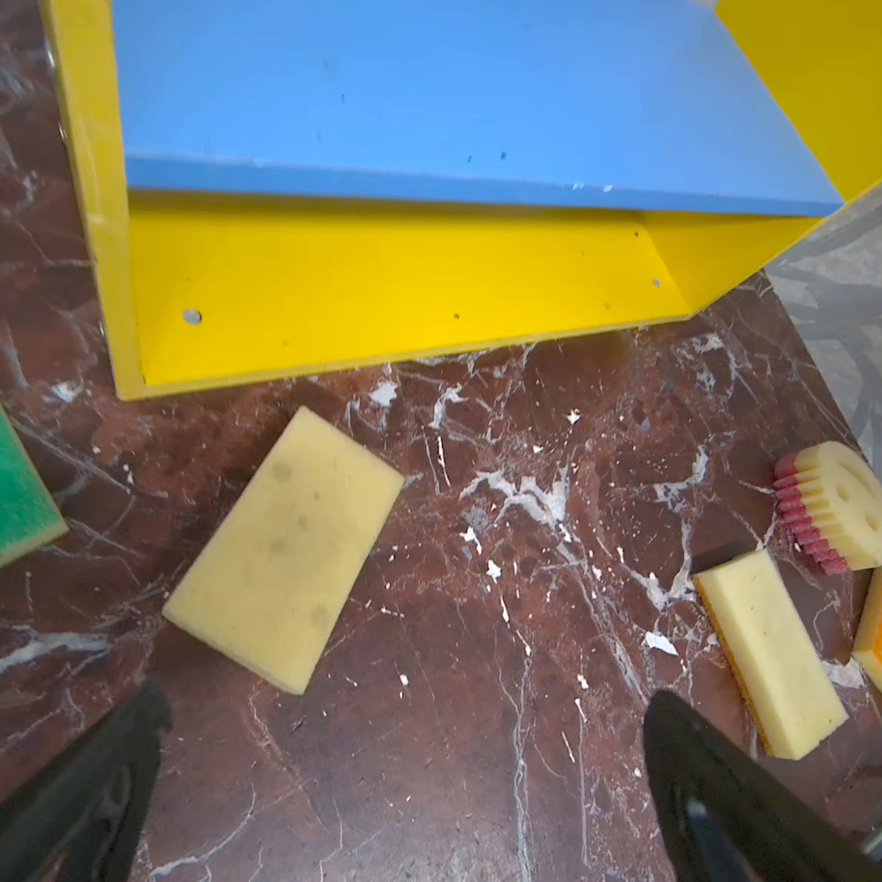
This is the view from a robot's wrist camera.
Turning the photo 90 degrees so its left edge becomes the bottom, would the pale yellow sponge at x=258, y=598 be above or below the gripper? below
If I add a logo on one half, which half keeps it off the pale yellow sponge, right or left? right
